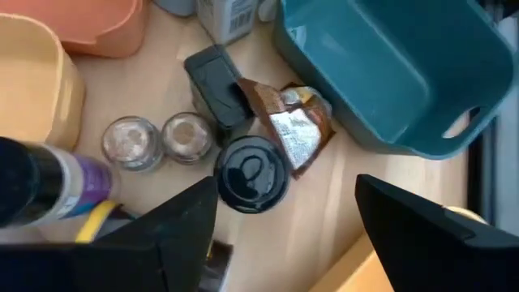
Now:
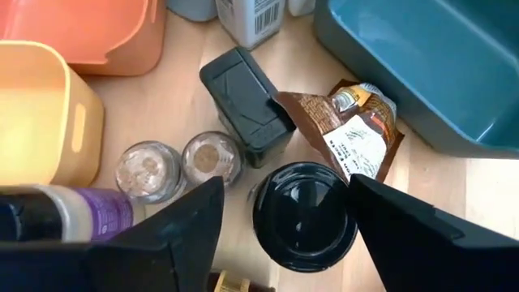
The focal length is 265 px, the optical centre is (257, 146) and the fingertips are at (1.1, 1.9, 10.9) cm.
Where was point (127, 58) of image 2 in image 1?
[115, 42]
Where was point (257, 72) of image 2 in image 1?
[231, 66]
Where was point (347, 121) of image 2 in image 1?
[292, 111]
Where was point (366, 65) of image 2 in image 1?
[310, 72]
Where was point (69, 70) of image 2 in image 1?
[61, 48]
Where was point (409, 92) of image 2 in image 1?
[342, 99]
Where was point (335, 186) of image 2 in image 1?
[273, 154]
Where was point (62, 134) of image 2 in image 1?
[54, 104]
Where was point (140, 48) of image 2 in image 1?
[127, 34]
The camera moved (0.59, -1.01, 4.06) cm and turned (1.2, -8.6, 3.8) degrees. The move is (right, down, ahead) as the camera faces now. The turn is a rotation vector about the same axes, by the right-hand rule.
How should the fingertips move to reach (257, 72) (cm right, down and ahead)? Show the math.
Match in image 1: (231, 66)
Lens distortion: small
Without the rotation = (231, 66) rotated by (-1.2, 8.6, -3.8) degrees = (266, 73)
Shift in x = 266 - 257 = 9 px, too small to triangulate
Estimated depth ≈ 14.5 cm
Right of the camera = (x - centre x) * depth / focal length = (257 - 257) * 14.5 / 265 = 0.0 cm
Down from the camera = (y - centre y) * depth / focal length = (72 - 146) * 14.5 / 265 = -4.0 cm
Offset = (right, down, depth) - fingertips = (0.0, -4.0, 14.5) - (1.1, 1.9, 10.9) = (-1.1, -5.9, 3.6) cm
If I closed now, would that point be between the fingertips? no
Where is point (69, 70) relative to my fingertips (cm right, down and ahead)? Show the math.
Match in image 1: (61, 48)
Lens distortion: small
Without the rotation = (61, 48) rotated by (-1.2, 8.6, -3.8) degrees = (113, 74)
Shift in x = 113 - 69 = 44 px
Pixels from centre = 113 - 257 = -144 px
Depth = (focal length * move right - pixels from centre * move ahead) / shift = (265 * 0.59 - (-144) * 4.06) / 44 = (156.35 - (-584.64)) / 44 = 740.99 / 44 = 16.8 cm
Right of the camera ≈ -12.1 cm
Down from the camera ≈ -4.9 cm
Offset = (right, down, depth) - fingertips = (-12.1, -4.9, 16.8) - (1.1, 1.9, 10.9) = (-13.2, -6.8, 5.9) cm
If I closed now, would that point be between the fingertips? no
